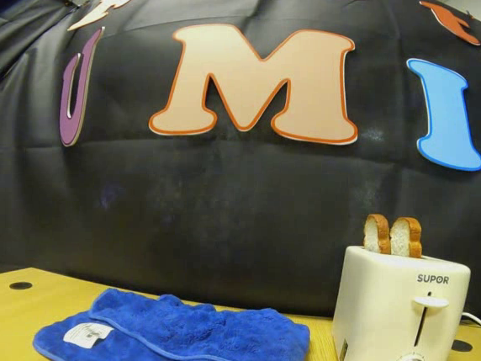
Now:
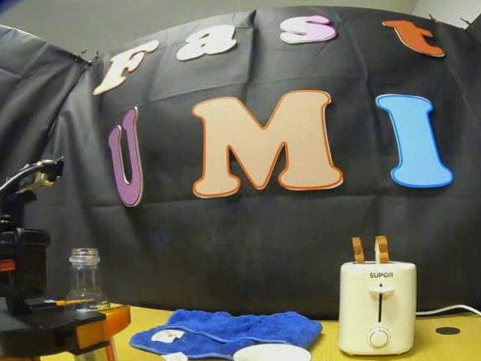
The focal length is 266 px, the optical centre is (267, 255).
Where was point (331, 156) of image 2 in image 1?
[346, 107]
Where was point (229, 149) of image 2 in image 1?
[210, 78]
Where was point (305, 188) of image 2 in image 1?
[306, 138]
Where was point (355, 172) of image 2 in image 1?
[373, 133]
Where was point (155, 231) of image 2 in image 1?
[94, 179]
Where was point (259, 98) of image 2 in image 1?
[263, 32]
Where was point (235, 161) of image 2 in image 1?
[214, 94]
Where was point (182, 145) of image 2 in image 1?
[148, 72]
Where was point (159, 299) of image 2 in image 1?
[88, 268]
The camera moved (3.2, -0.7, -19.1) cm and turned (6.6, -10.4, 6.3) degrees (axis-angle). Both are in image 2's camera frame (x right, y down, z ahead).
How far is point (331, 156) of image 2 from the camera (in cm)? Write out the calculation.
In image 1: (346, 107)
Lens distortion: too large to triangulate
Depth by eye ≈ 60.7 cm
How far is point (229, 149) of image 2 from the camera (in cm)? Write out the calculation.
In image 1: (210, 78)
Lens distortion: too large to triangulate
Depth by eye ≈ 63.8 cm
